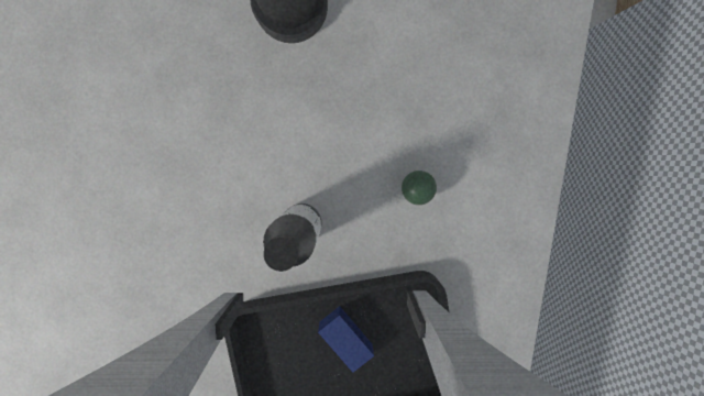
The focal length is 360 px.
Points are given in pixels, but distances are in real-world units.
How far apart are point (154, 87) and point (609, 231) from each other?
32.40 inches

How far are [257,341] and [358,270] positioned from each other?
16.4 cm

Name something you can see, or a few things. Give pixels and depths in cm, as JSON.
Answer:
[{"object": "ball", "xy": [419, 187], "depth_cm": 41.6}, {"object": "bottle", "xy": [290, 237], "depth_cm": 31.6}, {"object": "tray", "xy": [310, 365], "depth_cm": 47.8}, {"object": "block", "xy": [345, 339], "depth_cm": 44.5}]

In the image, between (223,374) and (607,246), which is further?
(607,246)

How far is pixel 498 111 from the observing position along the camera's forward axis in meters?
0.45

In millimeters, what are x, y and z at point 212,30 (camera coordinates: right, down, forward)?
(-169, -204, 433)

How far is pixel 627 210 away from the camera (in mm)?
667

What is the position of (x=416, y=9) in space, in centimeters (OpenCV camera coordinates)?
(7.9, -23.0, 43.6)

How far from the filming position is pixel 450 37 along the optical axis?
0.44 metres

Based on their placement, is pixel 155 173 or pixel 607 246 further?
pixel 607 246

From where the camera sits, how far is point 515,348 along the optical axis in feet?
1.59

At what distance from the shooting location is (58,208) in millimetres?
452

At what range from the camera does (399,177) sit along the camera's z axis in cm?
45.7

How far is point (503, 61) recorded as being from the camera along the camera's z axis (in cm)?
44.5

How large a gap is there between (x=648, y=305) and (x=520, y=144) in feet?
1.33

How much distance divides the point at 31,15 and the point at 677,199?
942mm

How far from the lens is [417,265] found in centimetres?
47.0
